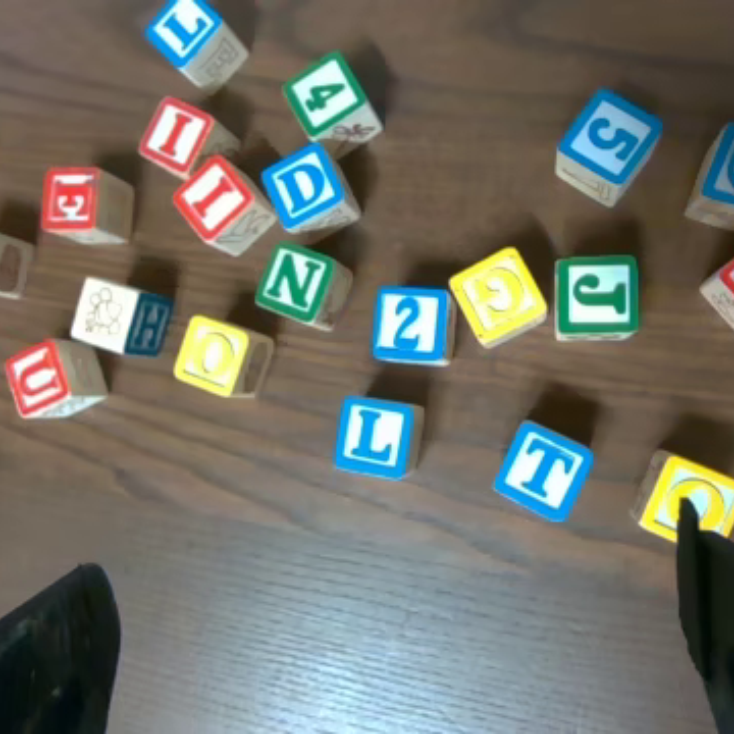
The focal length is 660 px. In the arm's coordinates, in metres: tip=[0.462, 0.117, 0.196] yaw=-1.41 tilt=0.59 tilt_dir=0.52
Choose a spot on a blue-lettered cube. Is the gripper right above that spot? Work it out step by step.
Blue-lettered cube: pixel (551, 461)
Spot straight below the gripper: (484, 495)
Error right in the image ≈ 0.028 m
Error up in the image ≈ 0.017 m
Image right, in the arm's axes = (cos(yaw), sin(yaw)) = (cos(-1.41), sin(-1.41)) = (0.160, -0.987)
Image up, in the arm's axes = (-sin(yaw), cos(yaw)) = (0.987, 0.160)
Move = error right × image right + error up × image up = 0.028 × (0.160, -0.987) + 0.017 × (0.987, 0.160) = (0.021, -0.025) m
New position = tip + move = (0.462, 0.117) + (0.021, -0.025) = (0.483, 0.092) m
Distance to move = √(0.021² + (-0.025)²) = 0.033 m
Lined up (within 0.02 m)? 0.033 ≥ 0.02, so no
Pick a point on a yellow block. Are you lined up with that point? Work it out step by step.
Yellow block: pixel (496, 292)
Spot straight below the gripper: (484, 495)
Error right in the image ≈ 0.008 m
Error up in the image ≈ 0.083 m
Image right, in the arm's axes = (cos(yaw), sin(yaw)) = (cos(-1.41), sin(-1.41)) = (0.160, -0.987)
Image up, in the arm's axes = (-sin(yaw), cos(yaw)) = (0.987, 0.160)
Move = error right × image right + error up × image up = 0.008 × (0.160, -0.987) + 0.083 × (0.987, 0.160) = (0.083, 0.005) m
New position = tip + move = (0.462, 0.117) + (0.083, 0.005) = (0.545, 0.122) m
Distance to move = √(0.083² + 0.005²) = 0.083 m
Lined up (within 0.02 m)? 0.083 ≥ 0.02, so no
